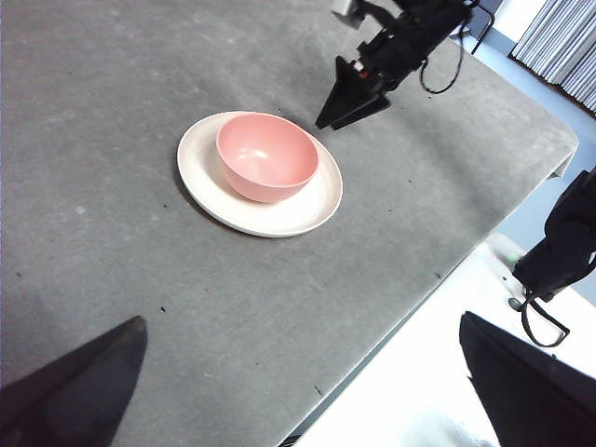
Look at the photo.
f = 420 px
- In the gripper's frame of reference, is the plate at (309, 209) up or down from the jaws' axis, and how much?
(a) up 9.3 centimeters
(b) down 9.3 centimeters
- (b) down 9.3 centimeters
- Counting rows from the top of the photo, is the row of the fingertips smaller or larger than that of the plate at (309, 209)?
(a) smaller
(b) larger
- (b) larger
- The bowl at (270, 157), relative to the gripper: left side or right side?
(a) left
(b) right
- (a) left
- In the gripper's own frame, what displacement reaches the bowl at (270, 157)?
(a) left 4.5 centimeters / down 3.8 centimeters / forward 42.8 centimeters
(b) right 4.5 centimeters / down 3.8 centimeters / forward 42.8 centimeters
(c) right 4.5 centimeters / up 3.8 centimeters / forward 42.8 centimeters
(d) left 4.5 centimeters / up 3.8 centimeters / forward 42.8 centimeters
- (a) left 4.5 centimeters / down 3.8 centimeters / forward 42.8 centimeters
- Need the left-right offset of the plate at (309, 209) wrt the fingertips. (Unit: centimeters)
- Right 0.5 centimeters
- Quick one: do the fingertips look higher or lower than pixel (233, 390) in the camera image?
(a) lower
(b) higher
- (b) higher
